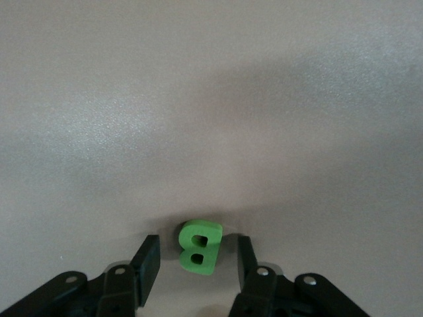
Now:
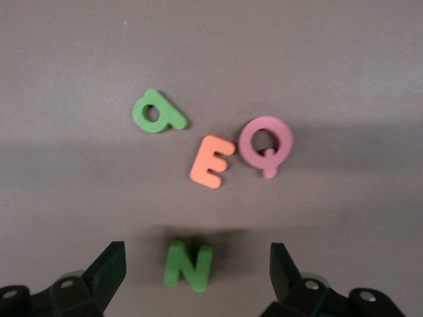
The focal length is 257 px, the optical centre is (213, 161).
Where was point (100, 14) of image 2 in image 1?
[37, 252]
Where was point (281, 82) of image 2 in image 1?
[221, 289]
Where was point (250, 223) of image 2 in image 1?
out of view
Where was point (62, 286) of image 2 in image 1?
on the gripper
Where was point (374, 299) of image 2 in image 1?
on the gripper
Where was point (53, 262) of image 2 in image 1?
out of view
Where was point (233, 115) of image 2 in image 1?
out of view
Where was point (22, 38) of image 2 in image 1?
out of view
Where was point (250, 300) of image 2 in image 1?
out of view
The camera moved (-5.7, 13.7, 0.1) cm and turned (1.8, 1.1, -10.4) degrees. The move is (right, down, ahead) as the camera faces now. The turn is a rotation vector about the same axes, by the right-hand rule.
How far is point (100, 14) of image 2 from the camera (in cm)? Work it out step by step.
Same point in image 1: (37, 252)
Lens distortion: small
With the camera's turn undone = (37, 252) rotated by (-1.8, -1.1, 10.4) degrees = (13, 228)
Shift in y = 228 - 14 = 214 px
Pixels from centre = 228 - 161 = 67 px
Depth = (focal length * move down - pixels from centre * move ahead) / shift = (257 * 13.7 - 67 * 0.1) / 214 = (3520.9 - 6.7) / 214 = 3514.2 / 214 = 16.4 cm
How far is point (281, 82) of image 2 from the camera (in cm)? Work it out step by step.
Same point in image 1: (221, 289)
Lens distortion: small
With the camera's turn undone = (221, 289) rotated by (-1.8, -1.1, 10.4) degrees = (192, 298)
Shift in y = 298 - 82 = 216 px
Pixels from centre = 298 - 161 = 137 px
Depth = (focal length * move down - pixels from centre * move ahead) / shift = (257 * 13.7 - 137 * 0.1) / 216 = (3520.9 - 13.7) / 216 = 3507.2 / 216 = 16.2 cm
